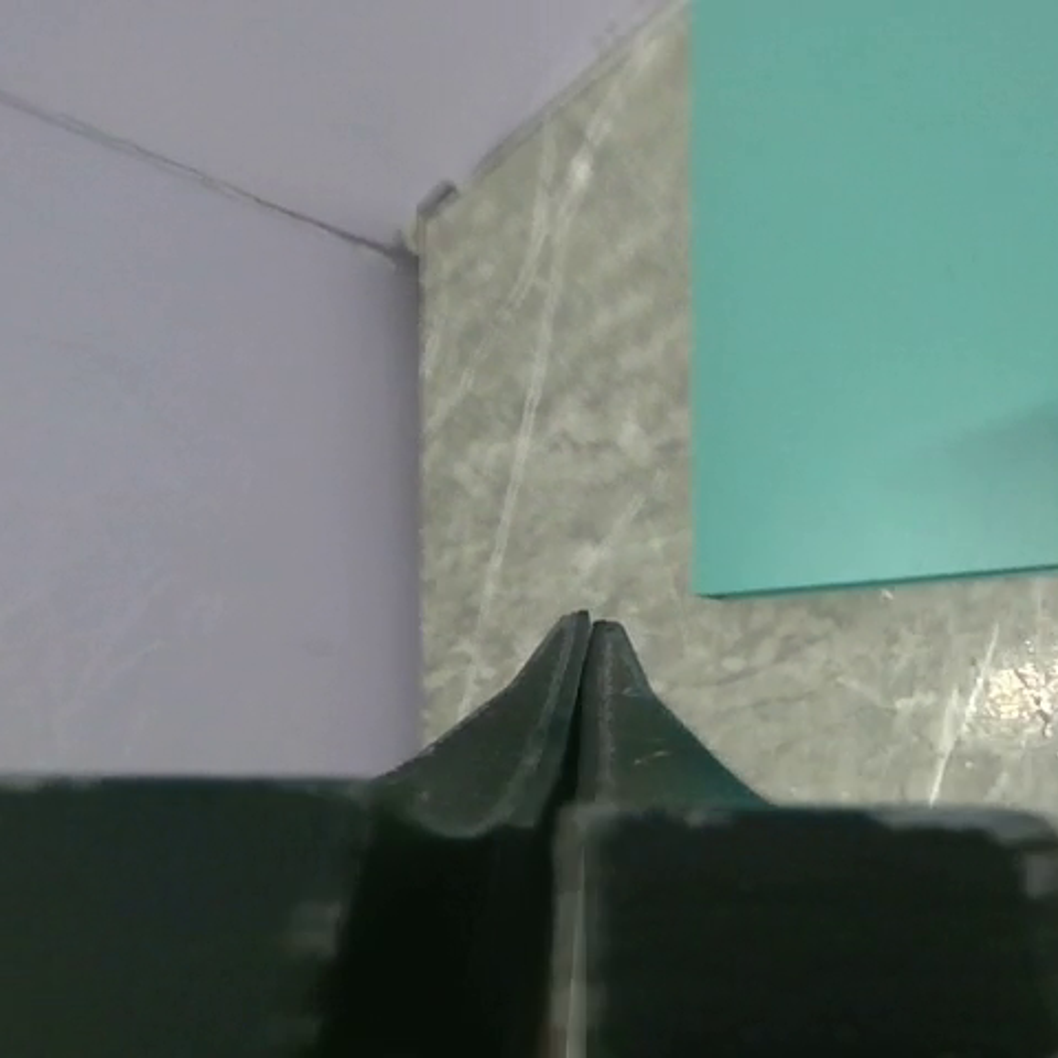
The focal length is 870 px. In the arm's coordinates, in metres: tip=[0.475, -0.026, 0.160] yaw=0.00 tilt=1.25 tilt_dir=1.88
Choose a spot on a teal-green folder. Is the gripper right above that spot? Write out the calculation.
Teal-green folder: pixel (1015, 241)
Spot straight below the gripper: (943, 686)
Gap right in the image ≈ 0.037 m
Gap up in the image ≈ 0.125 m
Image right, in the arm's axes = (cos(yaw), sin(yaw)) = (cos(0.00), sin(0.00)) = (1.000, 0.000)
Image up, in the arm's axes = (-sin(yaw), cos(yaw)) = (0.000, 1.000)
Move = gap right · image right + gap up · image up = 0.037 · (1.000, 0.000) + 0.125 · (0.000, 1.000) = (0.037, 0.125) m
Target = tip + move = (0.475, -0.026) + (0.037, 0.125) = (0.512, 0.099) m
Length of the move = √(0.037² + 0.125²) = 0.130 m
Lined up (within 0.02 m)? 0.130 ≥ 0.02, so no
